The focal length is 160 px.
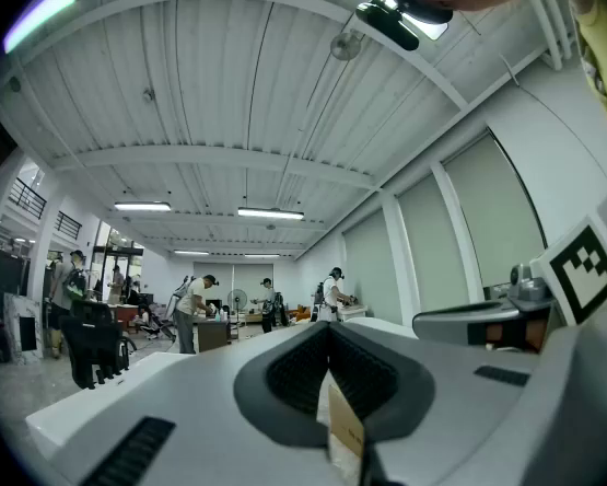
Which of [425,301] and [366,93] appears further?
[425,301]

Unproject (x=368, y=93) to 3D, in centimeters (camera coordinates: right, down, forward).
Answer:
(60.8, -152.3, 124.8)

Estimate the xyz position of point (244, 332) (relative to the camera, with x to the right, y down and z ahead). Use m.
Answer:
(-1.891, 2.771, 4.745)

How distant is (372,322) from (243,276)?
401.5 centimetres

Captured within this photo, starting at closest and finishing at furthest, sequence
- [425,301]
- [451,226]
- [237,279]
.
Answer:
[451,226], [425,301], [237,279]

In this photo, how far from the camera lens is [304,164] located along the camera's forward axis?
2.166 metres

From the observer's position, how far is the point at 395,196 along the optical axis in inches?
97.09

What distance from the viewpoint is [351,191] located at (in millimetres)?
2969

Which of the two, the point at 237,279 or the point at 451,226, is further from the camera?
the point at 237,279

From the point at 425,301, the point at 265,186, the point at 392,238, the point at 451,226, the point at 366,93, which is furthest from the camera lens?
the point at 265,186

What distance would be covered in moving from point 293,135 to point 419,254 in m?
2.373

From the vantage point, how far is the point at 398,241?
7.387 ft

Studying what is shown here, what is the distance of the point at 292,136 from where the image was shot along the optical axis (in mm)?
1817

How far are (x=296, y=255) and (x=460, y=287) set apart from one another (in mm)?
4635

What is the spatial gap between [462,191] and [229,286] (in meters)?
5.887

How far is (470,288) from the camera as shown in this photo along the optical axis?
3.948 ft

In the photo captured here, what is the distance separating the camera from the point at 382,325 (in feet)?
7.261

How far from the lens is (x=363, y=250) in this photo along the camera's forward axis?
3293 millimetres

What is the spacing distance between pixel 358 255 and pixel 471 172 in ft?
8.438

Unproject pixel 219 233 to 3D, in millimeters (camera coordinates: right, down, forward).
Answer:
(-2403, -261, 4523)

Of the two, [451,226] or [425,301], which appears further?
[425,301]

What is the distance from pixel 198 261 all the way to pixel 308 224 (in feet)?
12.179

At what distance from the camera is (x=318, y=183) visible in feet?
9.014
